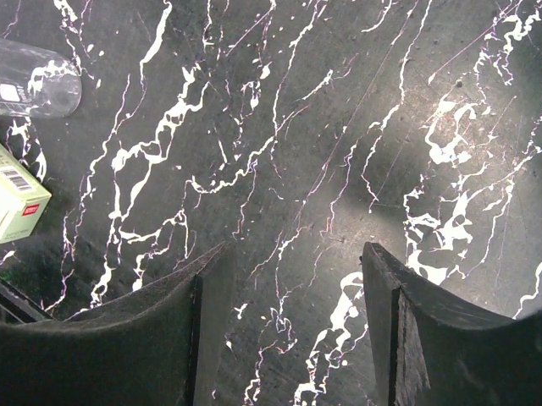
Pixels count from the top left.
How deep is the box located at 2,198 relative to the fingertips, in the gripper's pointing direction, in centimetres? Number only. 12.2
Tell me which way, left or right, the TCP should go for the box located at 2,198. left
